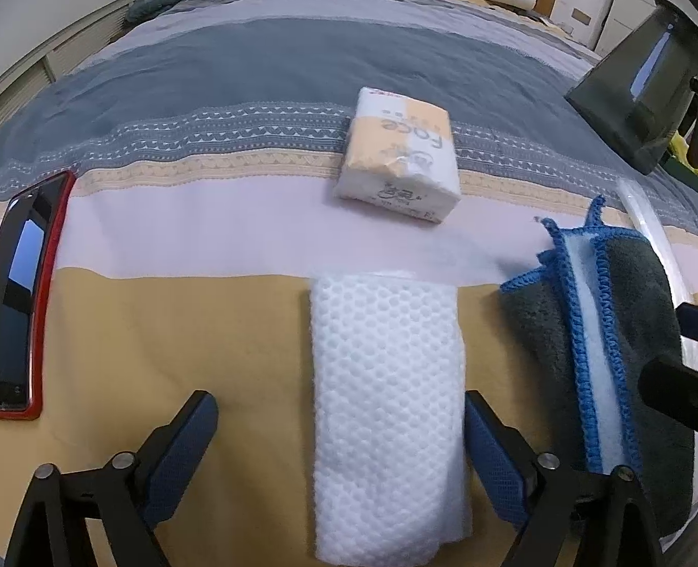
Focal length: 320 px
**Could you estimate how far the spot at x=423, y=98 is from the camera? Tell me briefly.**
193mm, roughly.

**Need the closer of the spot at x=177, y=422 and the spot at x=165, y=109 to the camera. Tell me briefly.**
Looks like the spot at x=177, y=422.

**Estimate the camera's range to the spot at x=443, y=352. Tell me briefly.**
That's 101mm.

**which one is more distant the spot at x=520, y=347 or the spot at x=517, y=83
Tell me briefly.**
The spot at x=517, y=83.

**what depth is the spot at x=319, y=472 at
Tell me briefly.**
Maybe 85mm.

**How far apart are the spot at x=443, y=352 and the spot at x=319, y=472 in real space, point to point? Tell me briefly.**
~56mm

